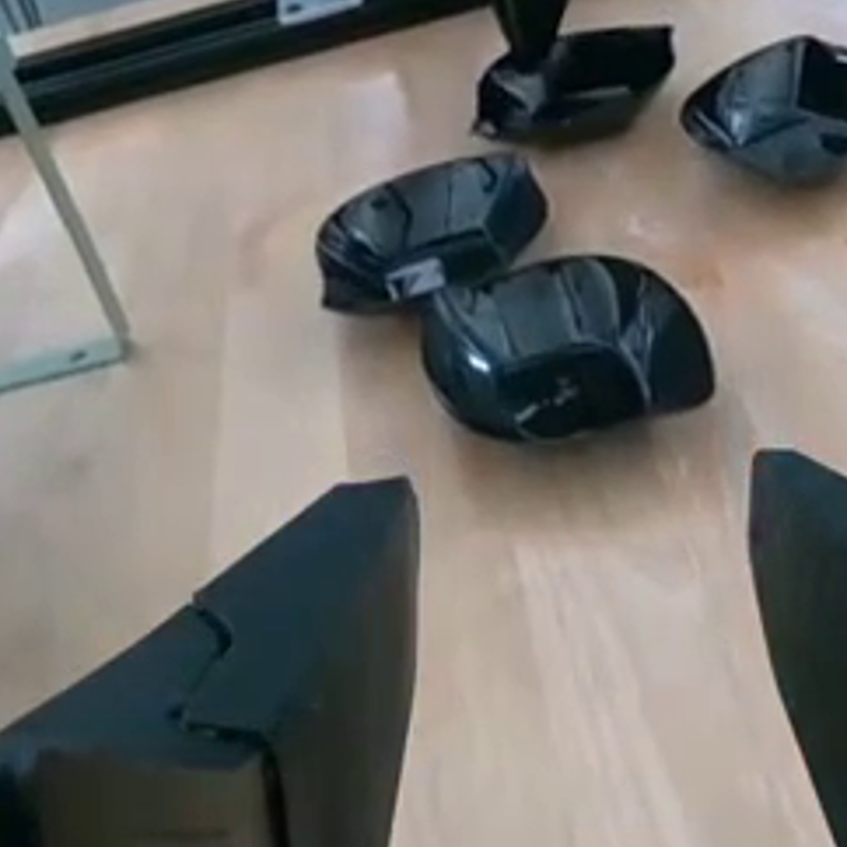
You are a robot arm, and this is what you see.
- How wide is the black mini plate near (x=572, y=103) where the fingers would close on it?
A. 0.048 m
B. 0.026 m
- A
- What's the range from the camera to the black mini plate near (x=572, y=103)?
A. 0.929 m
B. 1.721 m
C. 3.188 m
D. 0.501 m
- D
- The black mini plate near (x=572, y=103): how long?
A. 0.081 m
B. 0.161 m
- A
